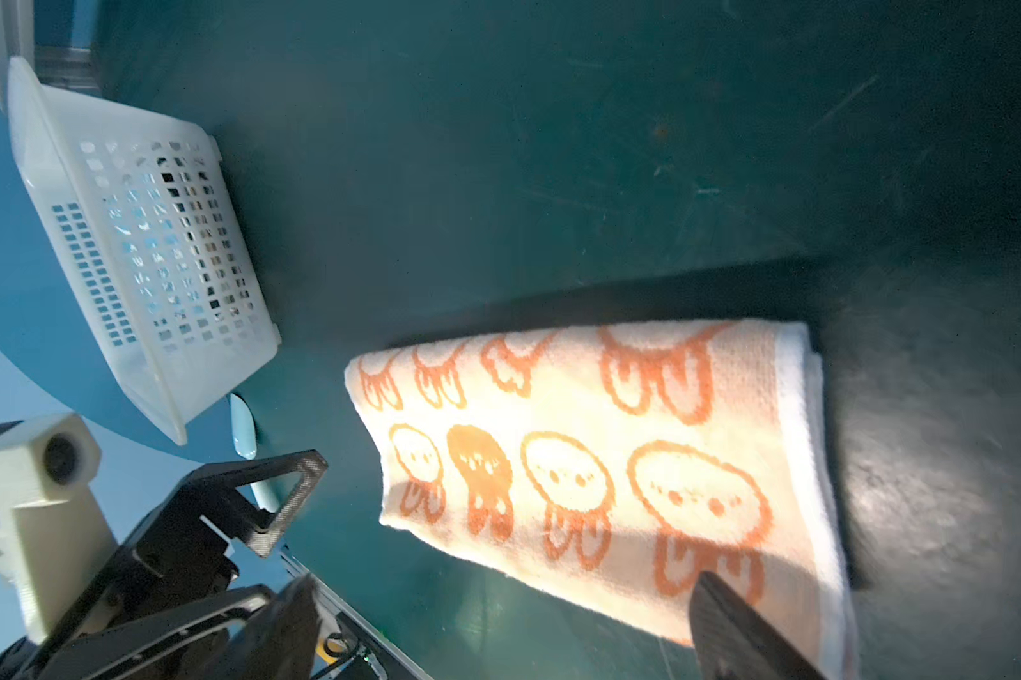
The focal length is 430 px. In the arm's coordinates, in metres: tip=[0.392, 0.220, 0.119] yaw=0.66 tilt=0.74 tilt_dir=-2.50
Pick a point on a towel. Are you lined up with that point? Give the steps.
Towel: at (607, 461)
Spot straight below the gripper: (650, 429)
Error right in the picture ≈ -0.015 m
Error up in the picture ≈ -0.023 m
Picture right, in the arm's axes = (cos(yaw), sin(yaw)) = (cos(0.66), sin(0.66)) = (0.790, 0.613)
Picture up, in the arm's axes = (-sin(yaw), cos(yaw)) = (-0.613, 0.790)
Move = error right × picture right + error up × picture up = -0.015 × (0.790, 0.613) + (-0.023) × (-0.613, 0.790) = (0.002, -0.027) m
Target = tip + move = (0.392, 0.220) + (0.002, -0.027) = (0.394, 0.193) m
Distance to move = √(0.002² + (-0.027)²) = 0.027 m
Lined up (within 0.02 m)? 0.027 ≥ 0.02, so no
